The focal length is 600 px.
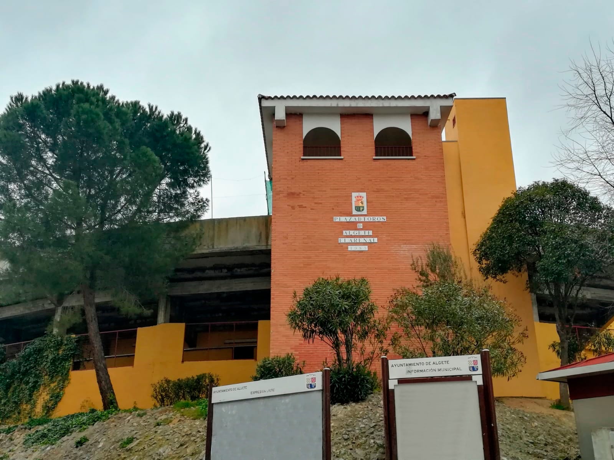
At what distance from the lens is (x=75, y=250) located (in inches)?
586

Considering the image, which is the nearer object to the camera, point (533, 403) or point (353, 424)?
point (353, 424)

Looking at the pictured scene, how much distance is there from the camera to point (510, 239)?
589 inches

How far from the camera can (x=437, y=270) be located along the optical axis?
14.3m

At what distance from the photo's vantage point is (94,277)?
15.8 meters

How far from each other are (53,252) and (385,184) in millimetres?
8729

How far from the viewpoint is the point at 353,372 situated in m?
11.9

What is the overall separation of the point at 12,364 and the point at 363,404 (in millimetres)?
12246

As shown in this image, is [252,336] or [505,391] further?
[252,336]

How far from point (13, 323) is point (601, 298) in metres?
21.2

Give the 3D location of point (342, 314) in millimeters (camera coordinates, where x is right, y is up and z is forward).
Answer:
(686, -1661, 11766)

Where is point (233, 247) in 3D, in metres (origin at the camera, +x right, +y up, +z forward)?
(-2.20, -0.52, 17.89)

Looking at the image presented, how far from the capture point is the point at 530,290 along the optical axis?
50.6ft

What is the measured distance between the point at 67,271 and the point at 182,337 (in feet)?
14.3

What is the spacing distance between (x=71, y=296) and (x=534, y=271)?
14352 millimetres

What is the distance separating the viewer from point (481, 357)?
715cm

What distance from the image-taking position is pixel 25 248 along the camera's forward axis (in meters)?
14.8

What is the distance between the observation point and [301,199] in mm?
16109

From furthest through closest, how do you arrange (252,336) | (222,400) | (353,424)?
(252,336), (353,424), (222,400)

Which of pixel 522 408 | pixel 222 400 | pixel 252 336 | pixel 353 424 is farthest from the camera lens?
pixel 252 336

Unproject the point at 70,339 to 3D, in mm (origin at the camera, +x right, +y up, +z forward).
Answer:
(-7160, -3310, 18188)

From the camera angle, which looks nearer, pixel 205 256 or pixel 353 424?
pixel 353 424

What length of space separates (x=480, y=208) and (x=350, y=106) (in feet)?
15.1
